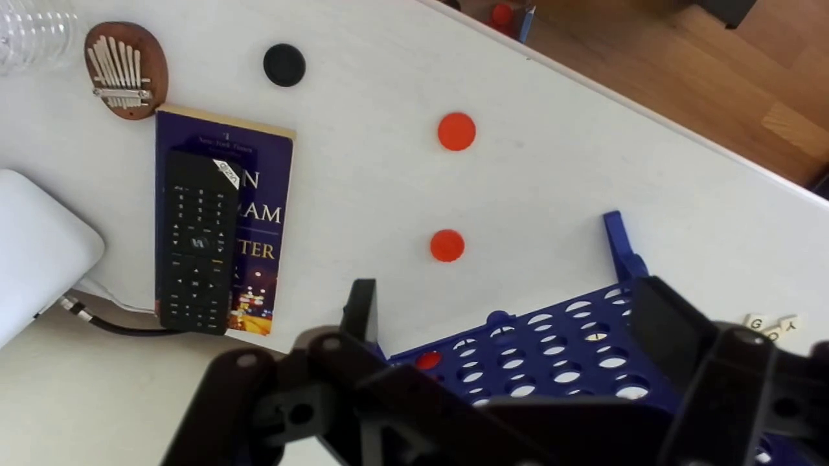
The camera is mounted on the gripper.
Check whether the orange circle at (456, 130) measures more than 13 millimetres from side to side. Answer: yes
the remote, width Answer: ~56 millimetres
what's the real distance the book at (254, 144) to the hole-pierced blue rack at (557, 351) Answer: ~291 millimetres
